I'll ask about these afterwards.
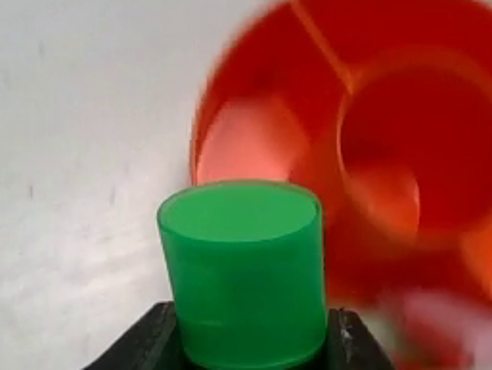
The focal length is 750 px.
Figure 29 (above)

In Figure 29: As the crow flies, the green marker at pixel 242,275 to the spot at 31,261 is 23.3 cm.
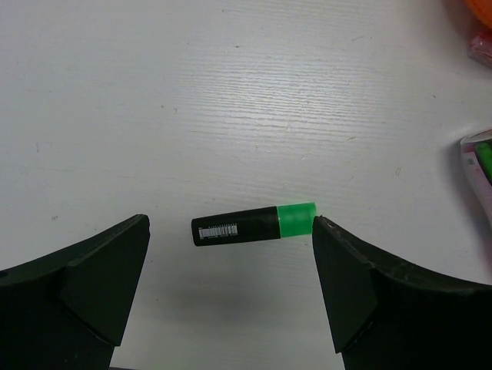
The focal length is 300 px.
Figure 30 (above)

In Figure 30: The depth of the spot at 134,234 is 13.1 cm.
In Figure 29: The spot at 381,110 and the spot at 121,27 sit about 14.4 cm from each other.
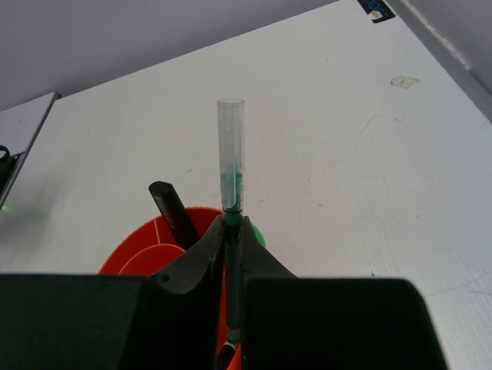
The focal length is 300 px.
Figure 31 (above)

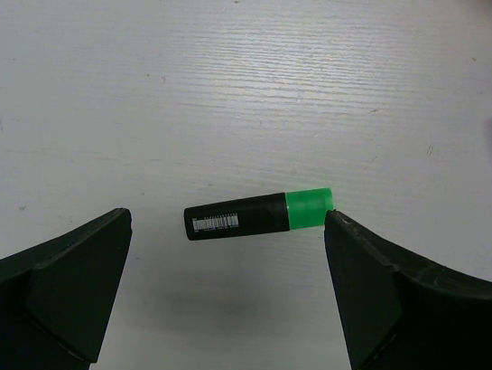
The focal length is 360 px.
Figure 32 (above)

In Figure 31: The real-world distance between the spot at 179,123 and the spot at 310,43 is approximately 25.8 cm.
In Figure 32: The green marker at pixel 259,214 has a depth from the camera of 24.7 cm.
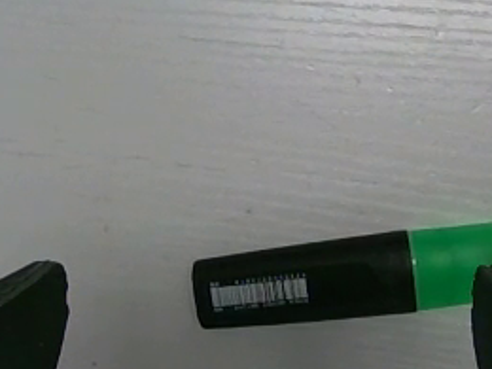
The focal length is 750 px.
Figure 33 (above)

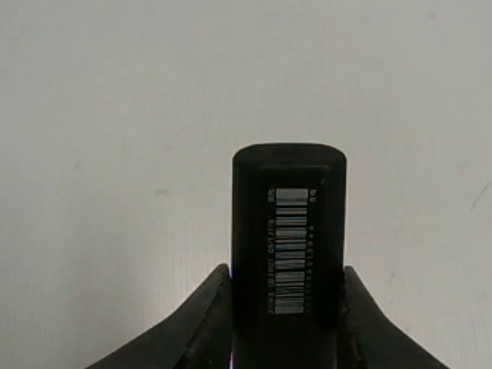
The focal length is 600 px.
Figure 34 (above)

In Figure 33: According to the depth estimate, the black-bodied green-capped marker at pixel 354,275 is 23.9 cm from the camera.
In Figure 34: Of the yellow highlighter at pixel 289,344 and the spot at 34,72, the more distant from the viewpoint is the spot at 34,72.
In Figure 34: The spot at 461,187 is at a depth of 43.2 cm.
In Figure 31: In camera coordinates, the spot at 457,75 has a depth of 37.3 cm.
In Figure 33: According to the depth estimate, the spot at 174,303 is 26.3 cm from the camera.
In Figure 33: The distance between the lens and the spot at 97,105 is 26.0 cm.
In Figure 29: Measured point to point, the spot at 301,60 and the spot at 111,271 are 12.5 cm apart.
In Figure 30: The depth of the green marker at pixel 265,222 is 24.8 cm.
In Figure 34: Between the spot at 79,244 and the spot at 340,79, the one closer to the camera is the spot at 79,244.
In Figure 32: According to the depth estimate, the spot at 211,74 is 25.1 cm from the camera.
